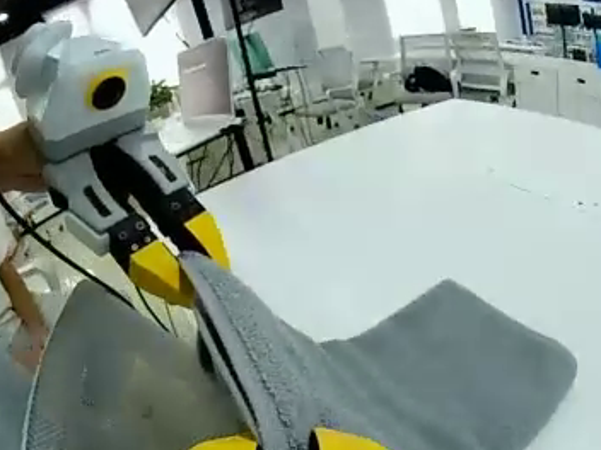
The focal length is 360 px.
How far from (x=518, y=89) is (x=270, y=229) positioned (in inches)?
111.25

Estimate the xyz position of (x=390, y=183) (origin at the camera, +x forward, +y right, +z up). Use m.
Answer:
(0.679, 0.172, 0.083)

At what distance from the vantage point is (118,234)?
0.183 m

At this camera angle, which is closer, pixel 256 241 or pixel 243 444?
pixel 243 444

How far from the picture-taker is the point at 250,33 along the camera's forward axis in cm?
189.0

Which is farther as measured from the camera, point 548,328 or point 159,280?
point 548,328

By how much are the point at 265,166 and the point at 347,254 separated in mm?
495

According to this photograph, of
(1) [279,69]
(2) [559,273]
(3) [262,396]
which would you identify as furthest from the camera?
(1) [279,69]

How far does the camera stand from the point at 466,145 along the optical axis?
0.790 metres

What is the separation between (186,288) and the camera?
185 millimetres

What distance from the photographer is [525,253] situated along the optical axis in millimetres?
414

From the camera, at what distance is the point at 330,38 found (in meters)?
4.348

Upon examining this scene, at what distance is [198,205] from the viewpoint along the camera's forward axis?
220 mm

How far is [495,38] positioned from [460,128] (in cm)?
228.1

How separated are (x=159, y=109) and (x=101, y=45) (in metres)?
3.170

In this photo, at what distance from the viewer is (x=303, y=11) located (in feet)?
15.938

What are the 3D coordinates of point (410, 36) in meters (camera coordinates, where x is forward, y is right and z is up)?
(2.815, 0.995, 1.707)

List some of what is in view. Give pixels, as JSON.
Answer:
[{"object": "towel", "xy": [429, 369]}]
